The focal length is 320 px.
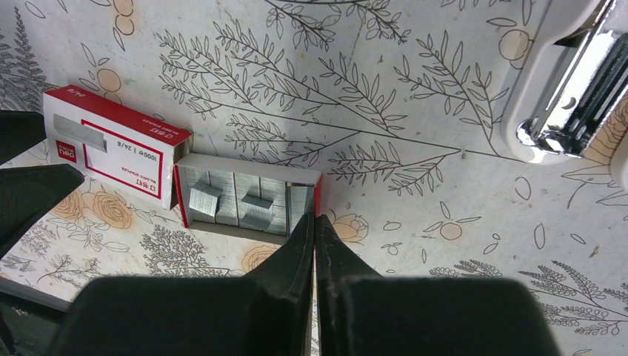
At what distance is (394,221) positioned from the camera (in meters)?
0.147

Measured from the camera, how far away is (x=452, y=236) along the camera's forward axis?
0.469 ft

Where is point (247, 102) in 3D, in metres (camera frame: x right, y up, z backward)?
(-0.030, 0.034, -0.138)

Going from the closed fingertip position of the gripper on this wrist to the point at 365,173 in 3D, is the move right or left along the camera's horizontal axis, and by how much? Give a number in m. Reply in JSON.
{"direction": "right", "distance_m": 0.022}

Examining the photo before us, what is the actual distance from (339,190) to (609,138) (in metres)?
0.100

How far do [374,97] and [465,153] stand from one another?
0.042m

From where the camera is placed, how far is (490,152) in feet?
0.400

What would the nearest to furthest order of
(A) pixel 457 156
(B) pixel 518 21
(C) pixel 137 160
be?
(B) pixel 518 21 → (A) pixel 457 156 → (C) pixel 137 160

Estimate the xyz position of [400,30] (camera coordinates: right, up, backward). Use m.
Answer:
(0.029, 0.053, -0.110)

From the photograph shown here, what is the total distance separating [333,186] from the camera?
146mm

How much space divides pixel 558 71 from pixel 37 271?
0.347 meters

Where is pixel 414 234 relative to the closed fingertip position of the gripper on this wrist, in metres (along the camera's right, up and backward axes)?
(0.046, -0.006, 0.002)

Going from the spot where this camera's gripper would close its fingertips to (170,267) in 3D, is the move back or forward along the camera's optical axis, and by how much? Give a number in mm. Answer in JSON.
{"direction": "forward", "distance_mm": 55}

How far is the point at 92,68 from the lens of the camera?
14.9 centimetres

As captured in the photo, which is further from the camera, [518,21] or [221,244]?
[221,244]

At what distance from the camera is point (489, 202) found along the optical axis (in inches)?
5.16

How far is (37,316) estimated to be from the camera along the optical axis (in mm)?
284

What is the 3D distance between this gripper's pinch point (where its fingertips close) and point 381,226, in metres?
0.031

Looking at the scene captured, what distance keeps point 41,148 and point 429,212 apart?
8.47 inches

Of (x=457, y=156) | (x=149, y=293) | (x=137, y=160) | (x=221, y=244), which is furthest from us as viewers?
(x=221, y=244)

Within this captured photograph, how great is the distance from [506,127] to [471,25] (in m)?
0.036

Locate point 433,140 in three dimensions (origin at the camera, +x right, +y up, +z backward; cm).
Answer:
(4.6, 1.6, -12.5)

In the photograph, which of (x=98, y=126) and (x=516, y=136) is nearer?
(x=516, y=136)

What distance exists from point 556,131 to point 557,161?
0.018m

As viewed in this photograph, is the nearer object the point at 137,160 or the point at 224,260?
the point at 137,160

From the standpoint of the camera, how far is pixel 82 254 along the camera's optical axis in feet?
0.731

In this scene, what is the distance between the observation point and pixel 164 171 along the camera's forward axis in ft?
0.481
